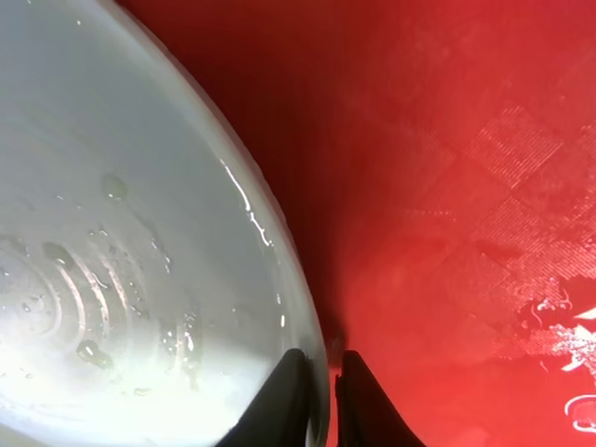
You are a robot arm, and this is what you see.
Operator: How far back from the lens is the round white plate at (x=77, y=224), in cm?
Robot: 10.1 cm.
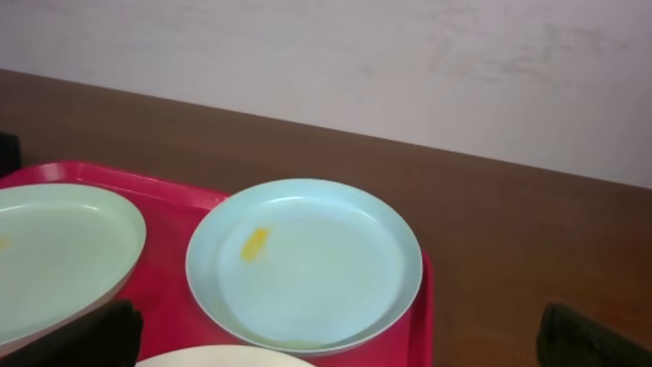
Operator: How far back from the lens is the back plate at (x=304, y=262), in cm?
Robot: 35.5 cm.
